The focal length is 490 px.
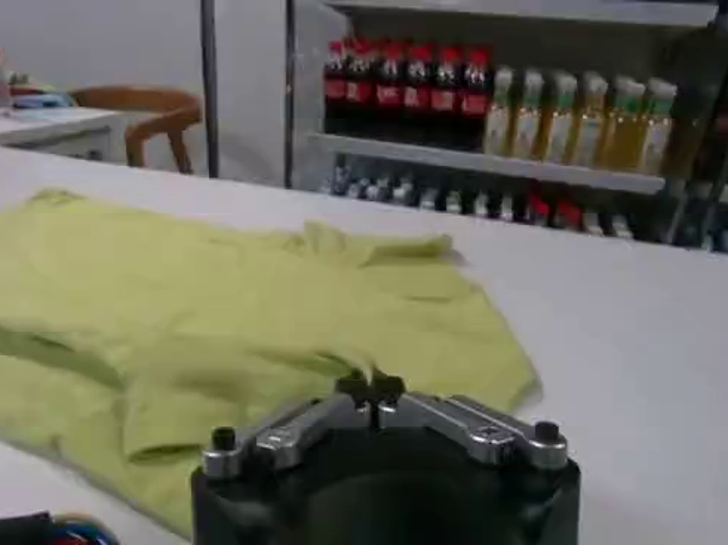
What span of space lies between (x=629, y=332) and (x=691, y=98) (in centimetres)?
99.4

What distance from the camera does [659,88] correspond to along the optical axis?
44.13 inches

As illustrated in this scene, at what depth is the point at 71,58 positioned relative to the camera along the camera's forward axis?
7.038 feet

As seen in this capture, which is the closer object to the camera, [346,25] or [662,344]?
[662,344]

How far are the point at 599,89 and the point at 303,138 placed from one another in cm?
73.8

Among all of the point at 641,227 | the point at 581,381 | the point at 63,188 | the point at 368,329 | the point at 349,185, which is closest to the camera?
the point at 581,381

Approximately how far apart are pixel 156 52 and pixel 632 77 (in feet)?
5.795

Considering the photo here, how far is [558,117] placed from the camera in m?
1.179

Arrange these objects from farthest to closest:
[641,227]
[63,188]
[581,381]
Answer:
[641,227], [63,188], [581,381]

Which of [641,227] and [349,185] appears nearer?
[641,227]

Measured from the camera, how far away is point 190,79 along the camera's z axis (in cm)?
200.6

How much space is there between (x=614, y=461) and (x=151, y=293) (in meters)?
0.320

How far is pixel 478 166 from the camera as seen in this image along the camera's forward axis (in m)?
1.239

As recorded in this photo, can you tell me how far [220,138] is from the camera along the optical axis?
2072 mm

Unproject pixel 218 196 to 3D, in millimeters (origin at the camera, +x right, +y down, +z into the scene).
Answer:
(-173, -91, 584)

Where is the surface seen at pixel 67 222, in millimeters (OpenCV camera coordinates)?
(-294, -49, 480)

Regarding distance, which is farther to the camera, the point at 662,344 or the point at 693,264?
the point at 693,264

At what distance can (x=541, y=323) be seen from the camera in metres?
0.369

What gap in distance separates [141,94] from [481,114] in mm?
1267

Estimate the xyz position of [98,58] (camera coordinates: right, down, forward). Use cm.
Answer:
(-115.0, -92.6, 210.8)

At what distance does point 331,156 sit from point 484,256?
114.7cm

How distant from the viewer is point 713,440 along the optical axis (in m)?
0.265

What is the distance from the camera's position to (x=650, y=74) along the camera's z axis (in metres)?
1.384
